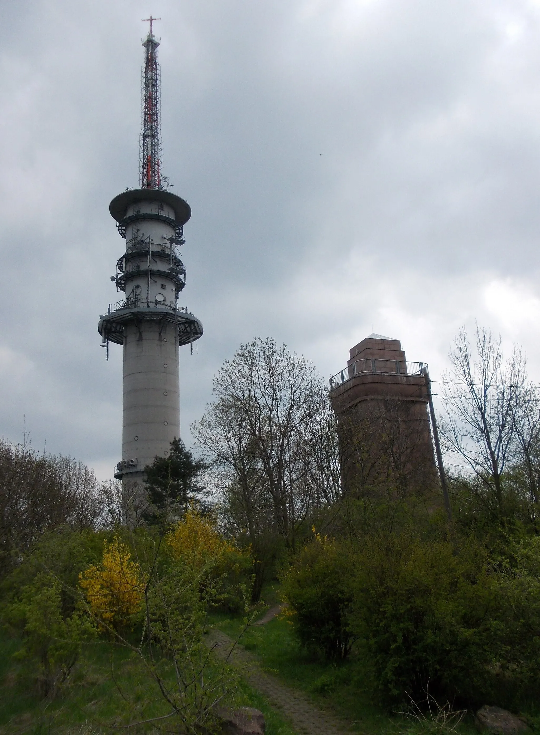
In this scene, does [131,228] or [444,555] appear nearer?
[444,555]

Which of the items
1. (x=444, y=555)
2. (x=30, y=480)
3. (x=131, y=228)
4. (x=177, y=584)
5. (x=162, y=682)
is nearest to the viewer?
(x=162, y=682)

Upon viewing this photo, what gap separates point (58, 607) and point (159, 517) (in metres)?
5.80

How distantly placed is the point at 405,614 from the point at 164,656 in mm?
4250

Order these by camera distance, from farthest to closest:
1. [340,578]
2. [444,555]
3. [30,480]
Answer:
[30,480] > [340,578] > [444,555]

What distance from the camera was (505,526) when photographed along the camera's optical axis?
1594cm

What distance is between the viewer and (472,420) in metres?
18.3

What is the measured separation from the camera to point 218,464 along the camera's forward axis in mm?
27375

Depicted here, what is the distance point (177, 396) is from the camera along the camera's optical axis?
43719 mm

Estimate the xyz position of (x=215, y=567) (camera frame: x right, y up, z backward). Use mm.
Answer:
(-1983, -7290, -20125)

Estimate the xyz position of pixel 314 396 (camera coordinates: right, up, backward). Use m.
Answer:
(2.16, -1.42, -26.97)

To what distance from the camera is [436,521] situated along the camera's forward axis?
1683 centimetres

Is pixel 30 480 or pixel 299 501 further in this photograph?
pixel 299 501

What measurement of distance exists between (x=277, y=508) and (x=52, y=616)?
16.3 meters

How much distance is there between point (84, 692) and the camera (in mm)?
10562

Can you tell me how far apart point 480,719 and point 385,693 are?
200 cm

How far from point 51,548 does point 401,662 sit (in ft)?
25.5

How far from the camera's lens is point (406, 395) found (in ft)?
112

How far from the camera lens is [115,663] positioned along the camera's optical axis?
13.0 metres

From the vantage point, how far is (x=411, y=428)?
107ft

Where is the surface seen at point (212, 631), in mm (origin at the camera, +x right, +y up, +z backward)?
(-1763, -8105, -16984)

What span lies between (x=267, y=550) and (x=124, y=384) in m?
23.7
